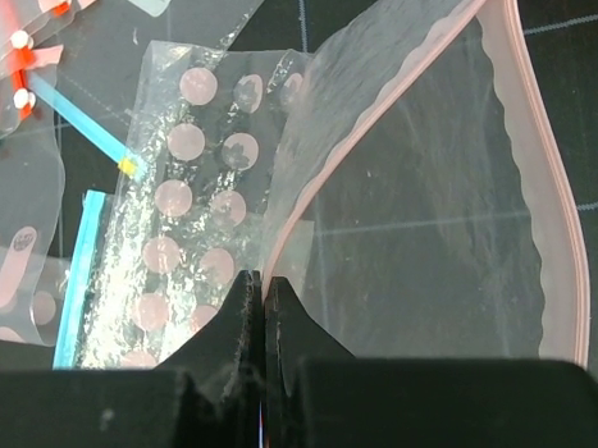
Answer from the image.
the point at (249,104) depth estimate	348 mm.
Euclidean distance the point at (272,329) to the point at (181,117)	291 mm.
the point at (117,291) camera distance	361 mm.
the point at (497,364) depth (from camera)	35 mm.
far object the point at (272,329) vs the point at (181,117)	The point at (181,117).
the point at (523,424) vs the point at (273,174) nearer	The point at (523,424).
